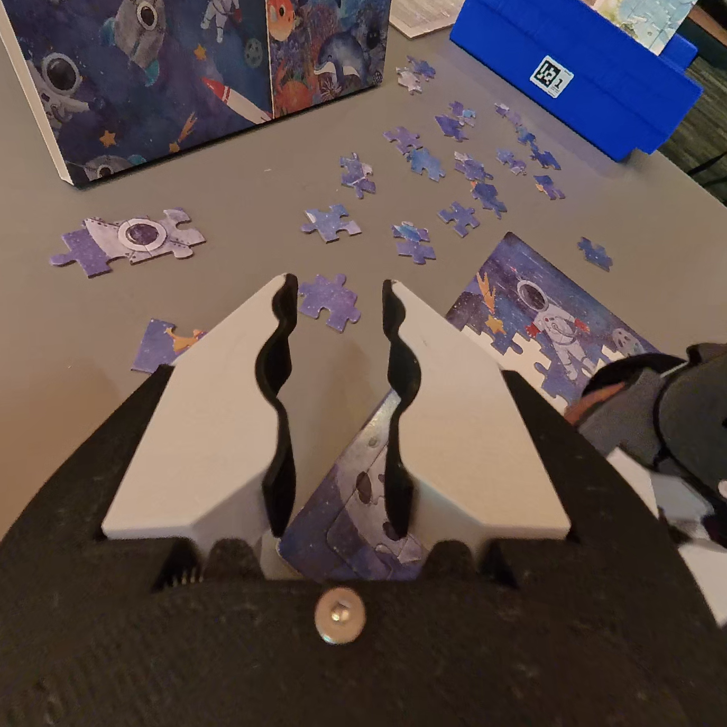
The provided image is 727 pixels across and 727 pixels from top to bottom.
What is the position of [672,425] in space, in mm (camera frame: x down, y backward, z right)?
(22, -166, 114)

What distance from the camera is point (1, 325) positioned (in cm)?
16.9

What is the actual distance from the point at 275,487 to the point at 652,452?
15.4 cm

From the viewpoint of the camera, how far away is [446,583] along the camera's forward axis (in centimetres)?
6.0

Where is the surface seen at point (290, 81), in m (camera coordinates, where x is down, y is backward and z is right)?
(-0.207, -0.289, -0.055)

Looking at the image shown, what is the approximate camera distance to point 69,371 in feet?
0.567

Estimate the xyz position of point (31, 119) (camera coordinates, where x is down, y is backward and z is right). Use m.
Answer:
(-0.136, -0.216, -0.185)

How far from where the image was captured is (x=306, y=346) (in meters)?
0.225

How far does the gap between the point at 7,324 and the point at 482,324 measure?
0.256 metres

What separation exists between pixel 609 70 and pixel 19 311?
0.593 metres

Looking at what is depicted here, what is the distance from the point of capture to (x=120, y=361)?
0.183 meters

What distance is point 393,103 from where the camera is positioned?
380 mm

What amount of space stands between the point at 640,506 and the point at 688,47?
771mm

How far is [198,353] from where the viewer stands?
9.7 centimetres

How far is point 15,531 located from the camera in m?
0.063

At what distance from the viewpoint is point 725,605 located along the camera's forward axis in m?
0.161
